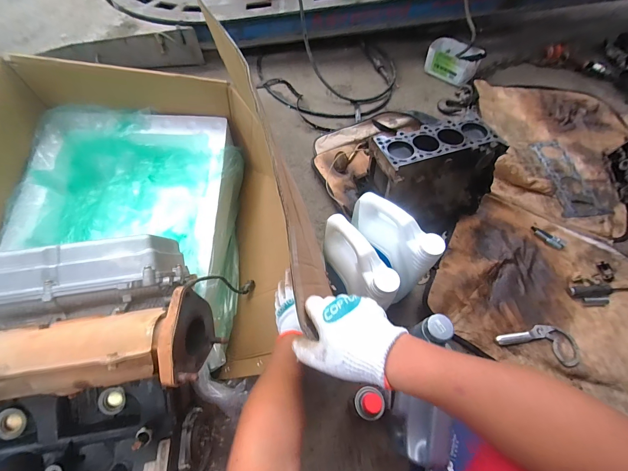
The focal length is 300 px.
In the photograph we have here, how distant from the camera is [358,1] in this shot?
4.037ft

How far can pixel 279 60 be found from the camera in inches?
53.49

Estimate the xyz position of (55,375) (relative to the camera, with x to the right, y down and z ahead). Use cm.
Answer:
(-31.3, 17.0, 36.4)

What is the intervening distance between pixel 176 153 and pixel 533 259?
108.1 cm

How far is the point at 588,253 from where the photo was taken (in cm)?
89.0

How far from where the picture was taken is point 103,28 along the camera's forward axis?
48.15 inches

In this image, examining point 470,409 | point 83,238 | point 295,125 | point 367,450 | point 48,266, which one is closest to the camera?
point 470,409

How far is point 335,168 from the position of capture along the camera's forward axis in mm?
1055

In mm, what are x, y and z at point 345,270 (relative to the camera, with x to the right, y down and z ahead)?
(67, 74, 633)

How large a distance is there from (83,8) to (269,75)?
0.869 meters

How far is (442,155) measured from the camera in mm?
787

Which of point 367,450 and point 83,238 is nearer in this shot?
point 367,450

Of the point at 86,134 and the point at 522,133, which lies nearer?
the point at 86,134

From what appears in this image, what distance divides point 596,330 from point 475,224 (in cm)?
39.6

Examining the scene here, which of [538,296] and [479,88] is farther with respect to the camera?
[479,88]

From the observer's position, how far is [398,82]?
134.7 cm

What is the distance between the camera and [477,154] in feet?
2.642

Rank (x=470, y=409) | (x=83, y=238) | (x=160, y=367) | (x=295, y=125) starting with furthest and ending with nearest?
(x=295, y=125) > (x=83, y=238) > (x=160, y=367) > (x=470, y=409)

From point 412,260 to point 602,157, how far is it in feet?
3.371

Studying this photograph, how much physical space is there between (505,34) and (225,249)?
5.614ft

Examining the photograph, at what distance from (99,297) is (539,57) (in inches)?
77.62

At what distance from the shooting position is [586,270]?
2.809ft

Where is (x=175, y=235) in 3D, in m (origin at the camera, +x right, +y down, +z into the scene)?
(-0.359, 0.001, 0.781)
